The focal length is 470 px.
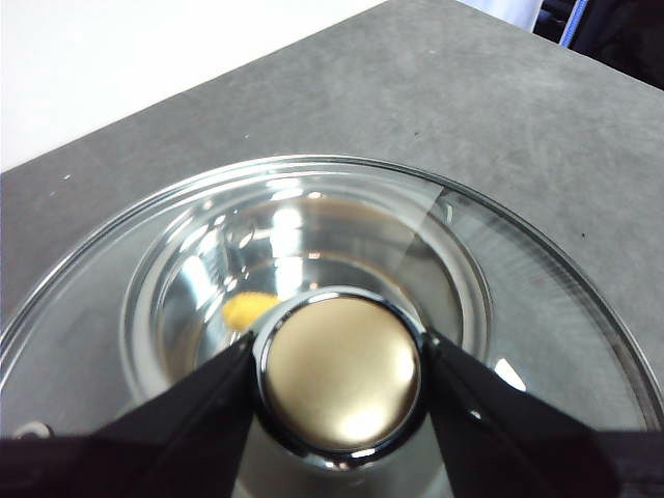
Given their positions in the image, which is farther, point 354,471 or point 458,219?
point 458,219

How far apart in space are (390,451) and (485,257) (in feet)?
0.440

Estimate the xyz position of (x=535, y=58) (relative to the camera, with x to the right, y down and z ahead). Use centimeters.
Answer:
(31.7, -31.0, 76.6)

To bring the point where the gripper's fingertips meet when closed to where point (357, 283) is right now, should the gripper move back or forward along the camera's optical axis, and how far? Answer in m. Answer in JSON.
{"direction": "forward", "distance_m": 0.099}

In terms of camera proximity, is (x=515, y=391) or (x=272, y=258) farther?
(x=272, y=258)

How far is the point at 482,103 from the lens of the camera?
685 millimetres

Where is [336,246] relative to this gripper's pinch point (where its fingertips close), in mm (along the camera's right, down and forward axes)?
(-2, -29, 99)

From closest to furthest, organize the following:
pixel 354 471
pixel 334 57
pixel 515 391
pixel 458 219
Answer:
1. pixel 515 391
2. pixel 354 471
3. pixel 458 219
4. pixel 334 57

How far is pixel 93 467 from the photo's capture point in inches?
2.17

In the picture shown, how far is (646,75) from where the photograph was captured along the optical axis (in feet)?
4.293

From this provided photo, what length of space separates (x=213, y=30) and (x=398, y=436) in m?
0.680

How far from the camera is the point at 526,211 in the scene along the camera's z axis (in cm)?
55.1

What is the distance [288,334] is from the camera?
0.370 ft

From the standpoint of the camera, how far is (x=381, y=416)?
103 millimetres

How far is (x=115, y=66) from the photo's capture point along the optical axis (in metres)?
0.587

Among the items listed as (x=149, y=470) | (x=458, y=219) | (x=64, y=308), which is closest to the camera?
(x=149, y=470)

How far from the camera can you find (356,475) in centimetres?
12.7

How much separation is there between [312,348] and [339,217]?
123 mm

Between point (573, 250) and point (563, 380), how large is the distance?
7.29 inches

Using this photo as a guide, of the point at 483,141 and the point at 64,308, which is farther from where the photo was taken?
the point at 483,141

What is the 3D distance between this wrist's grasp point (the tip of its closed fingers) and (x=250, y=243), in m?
0.106

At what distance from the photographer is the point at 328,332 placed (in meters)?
0.113

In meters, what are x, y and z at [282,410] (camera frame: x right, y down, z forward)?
(-0.013, 0.035, 0.103)

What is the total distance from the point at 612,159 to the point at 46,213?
68.7cm

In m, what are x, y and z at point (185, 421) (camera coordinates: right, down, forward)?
(-0.027, 0.030, 0.083)

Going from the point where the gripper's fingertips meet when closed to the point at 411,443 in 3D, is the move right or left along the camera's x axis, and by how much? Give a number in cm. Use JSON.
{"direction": "right", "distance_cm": 2.1}

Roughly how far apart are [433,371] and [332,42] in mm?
765
